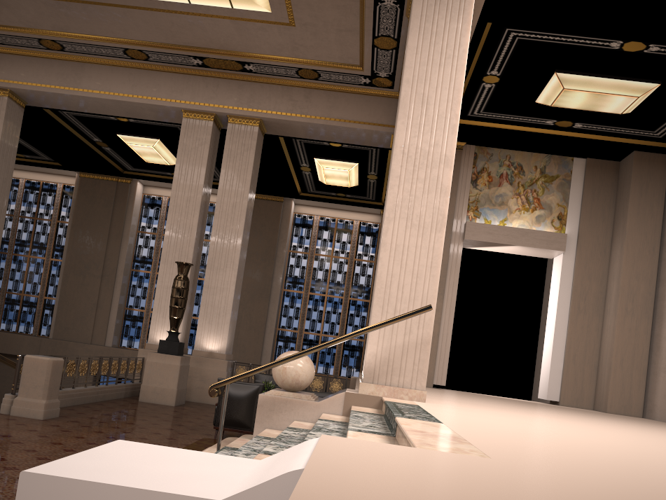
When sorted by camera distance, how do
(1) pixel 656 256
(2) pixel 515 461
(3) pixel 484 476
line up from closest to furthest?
(3) pixel 484 476
(2) pixel 515 461
(1) pixel 656 256

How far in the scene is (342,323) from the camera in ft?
67.4

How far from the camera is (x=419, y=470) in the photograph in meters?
2.08

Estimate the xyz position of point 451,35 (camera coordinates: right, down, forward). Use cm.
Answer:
(135, -244, 737)

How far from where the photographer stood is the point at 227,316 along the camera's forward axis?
1338 centimetres

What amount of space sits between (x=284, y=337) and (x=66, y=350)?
7.06m

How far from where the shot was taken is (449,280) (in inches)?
526

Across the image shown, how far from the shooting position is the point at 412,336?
6771mm

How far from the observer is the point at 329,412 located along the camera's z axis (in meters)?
6.63

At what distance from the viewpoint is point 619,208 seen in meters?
13.2

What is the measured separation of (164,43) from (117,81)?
1.69m

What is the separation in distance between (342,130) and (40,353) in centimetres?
1277

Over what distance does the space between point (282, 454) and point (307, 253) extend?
18.5 meters

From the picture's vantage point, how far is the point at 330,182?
1807 cm

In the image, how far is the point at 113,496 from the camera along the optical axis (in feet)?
6.30

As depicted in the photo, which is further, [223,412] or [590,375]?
[590,375]

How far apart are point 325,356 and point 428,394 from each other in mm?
11501

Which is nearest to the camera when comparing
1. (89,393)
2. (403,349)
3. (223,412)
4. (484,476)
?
(484,476)

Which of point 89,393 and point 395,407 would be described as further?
point 89,393

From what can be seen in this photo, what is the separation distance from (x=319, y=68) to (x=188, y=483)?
1211 cm

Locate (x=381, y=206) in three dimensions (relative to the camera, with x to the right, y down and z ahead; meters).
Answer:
(1.57, -1.38, 20.36)

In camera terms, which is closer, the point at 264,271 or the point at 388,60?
the point at 388,60

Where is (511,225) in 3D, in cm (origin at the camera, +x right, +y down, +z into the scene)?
(388, -53, 1353)
